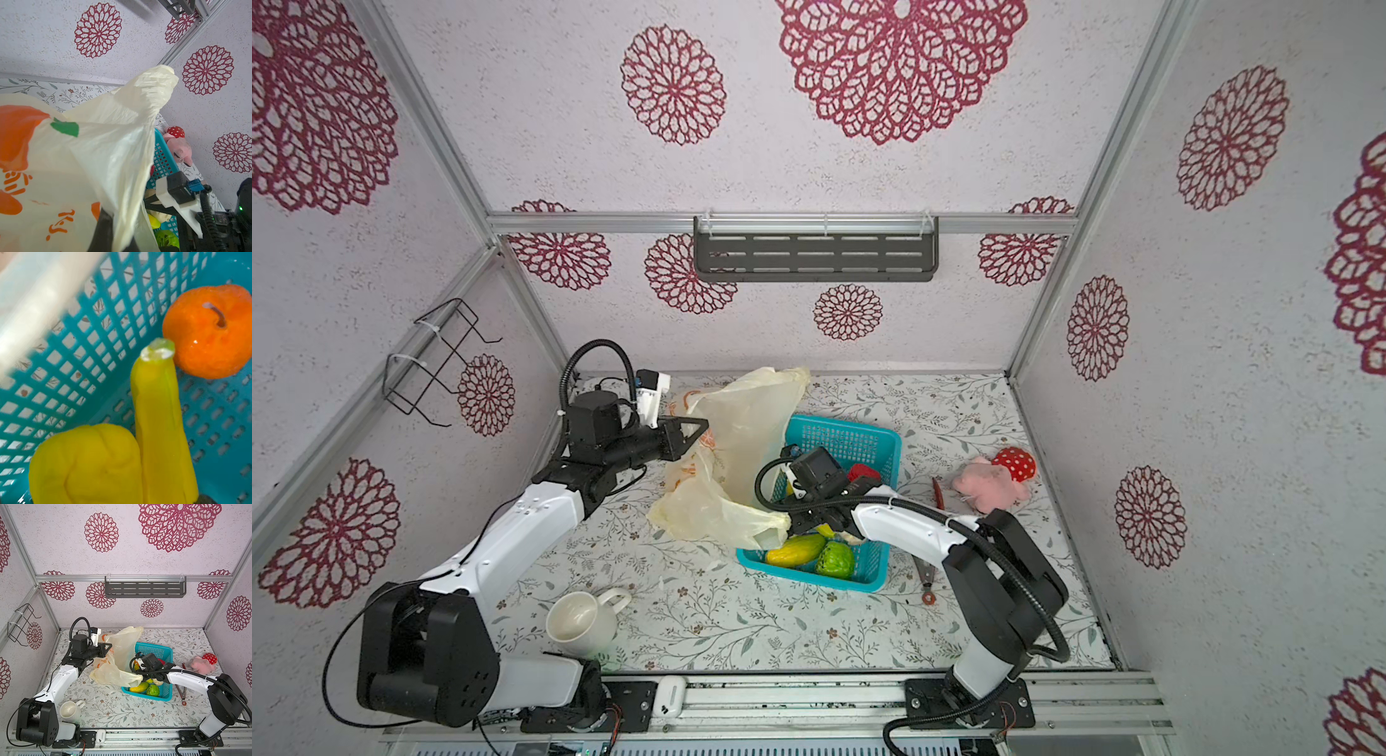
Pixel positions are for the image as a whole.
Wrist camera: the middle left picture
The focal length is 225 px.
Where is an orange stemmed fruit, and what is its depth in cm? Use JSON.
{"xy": [213, 330], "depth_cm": 12.7}
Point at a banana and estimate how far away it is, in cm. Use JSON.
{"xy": [159, 435], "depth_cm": 12.1}
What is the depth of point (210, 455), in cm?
15.9
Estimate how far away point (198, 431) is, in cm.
16.3
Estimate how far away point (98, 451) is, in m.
0.113
